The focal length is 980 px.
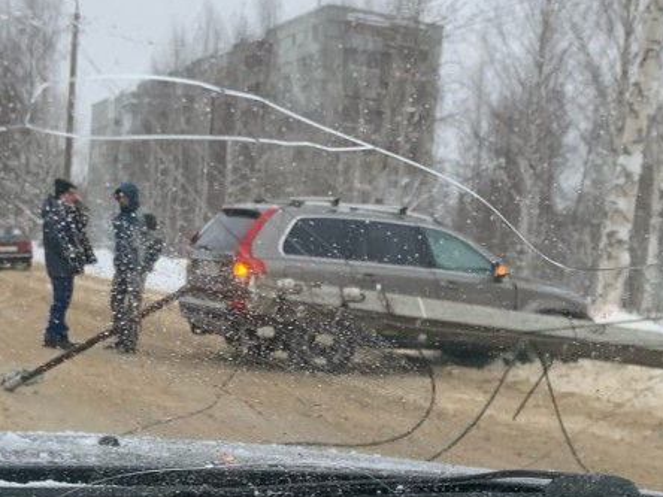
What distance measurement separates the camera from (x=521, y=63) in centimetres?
1443

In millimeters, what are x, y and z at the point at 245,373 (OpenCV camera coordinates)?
(-681, 989, 7839)

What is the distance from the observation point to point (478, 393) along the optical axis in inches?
339

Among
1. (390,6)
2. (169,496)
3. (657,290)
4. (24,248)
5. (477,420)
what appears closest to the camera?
(169,496)

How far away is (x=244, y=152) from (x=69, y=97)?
2.14 metres

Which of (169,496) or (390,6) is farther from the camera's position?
(390,6)

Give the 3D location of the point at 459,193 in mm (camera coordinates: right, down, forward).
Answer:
(1515, -659, 11645)

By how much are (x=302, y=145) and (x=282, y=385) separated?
192 inches

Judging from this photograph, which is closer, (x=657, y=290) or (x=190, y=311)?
(x=190, y=311)

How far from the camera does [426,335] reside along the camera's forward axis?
8952 millimetres

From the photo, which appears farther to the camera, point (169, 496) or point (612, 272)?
point (612, 272)

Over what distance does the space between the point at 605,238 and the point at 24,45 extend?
7656 mm

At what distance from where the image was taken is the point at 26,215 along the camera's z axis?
40.7ft

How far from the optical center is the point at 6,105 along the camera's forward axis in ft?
40.1

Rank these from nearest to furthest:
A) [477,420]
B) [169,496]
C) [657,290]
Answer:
[169,496] < [477,420] < [657,290]

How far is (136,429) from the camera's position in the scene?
6393 mm

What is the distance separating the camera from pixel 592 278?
1252cm

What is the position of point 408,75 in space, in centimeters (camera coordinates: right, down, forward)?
(89, -200, 1121)

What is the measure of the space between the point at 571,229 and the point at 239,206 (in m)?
6.47

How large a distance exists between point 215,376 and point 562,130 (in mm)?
8664

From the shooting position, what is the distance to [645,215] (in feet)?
72.6

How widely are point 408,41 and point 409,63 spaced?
0.26 m

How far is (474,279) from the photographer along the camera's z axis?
32.7 feet
